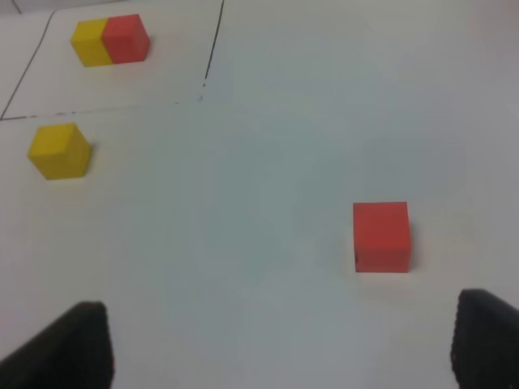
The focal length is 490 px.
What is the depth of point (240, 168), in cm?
46.0
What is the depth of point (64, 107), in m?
0.556
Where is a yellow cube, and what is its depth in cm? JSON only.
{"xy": [59, 151], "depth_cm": 46.0}
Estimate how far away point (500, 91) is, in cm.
47.2
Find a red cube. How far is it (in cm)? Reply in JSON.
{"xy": [382, 236], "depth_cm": 35.3}
